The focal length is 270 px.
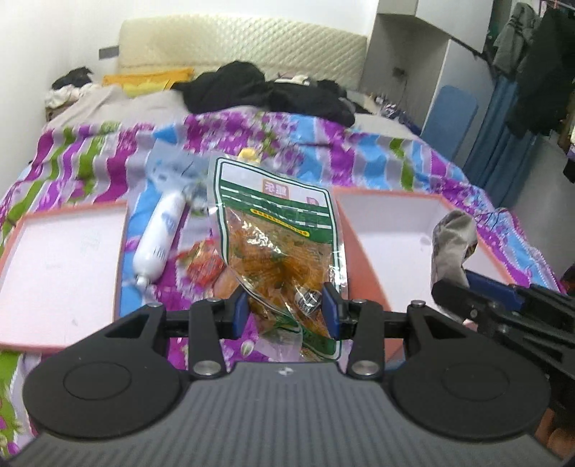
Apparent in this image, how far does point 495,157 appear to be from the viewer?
1.813 meters

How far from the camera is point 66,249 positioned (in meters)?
0.413

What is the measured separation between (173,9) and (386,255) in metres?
1.994

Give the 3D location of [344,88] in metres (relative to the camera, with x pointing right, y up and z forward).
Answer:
(0.376, 0.904, 1.589)

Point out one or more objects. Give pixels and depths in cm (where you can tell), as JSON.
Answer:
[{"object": "smooth white tube", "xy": [158, 234], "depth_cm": 44.2}, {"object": "flat pink lid", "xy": [61, 259], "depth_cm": 39.2}, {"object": "matte pink box", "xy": [388, 230], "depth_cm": 62.4}, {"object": "crinkly clear green-banded snack bag", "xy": [279, 248]}, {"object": "striped bedspread", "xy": [323, 144], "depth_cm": 76.3}]

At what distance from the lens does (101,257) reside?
42.5cm

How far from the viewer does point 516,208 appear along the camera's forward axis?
1.785 m

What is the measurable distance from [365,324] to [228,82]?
40.53 inches

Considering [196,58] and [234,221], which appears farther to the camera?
[196,58]

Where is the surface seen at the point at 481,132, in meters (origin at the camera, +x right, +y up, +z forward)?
(1.802, 0.863, 1.896)

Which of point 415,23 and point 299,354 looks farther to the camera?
point 415,23

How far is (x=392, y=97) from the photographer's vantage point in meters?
2.006

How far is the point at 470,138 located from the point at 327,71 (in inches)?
56.59

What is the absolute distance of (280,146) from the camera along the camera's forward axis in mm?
704

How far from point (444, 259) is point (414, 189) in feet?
2.497

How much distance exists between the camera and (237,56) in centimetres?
158.5

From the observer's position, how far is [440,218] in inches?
23.30

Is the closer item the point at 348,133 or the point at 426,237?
the point at 426,237
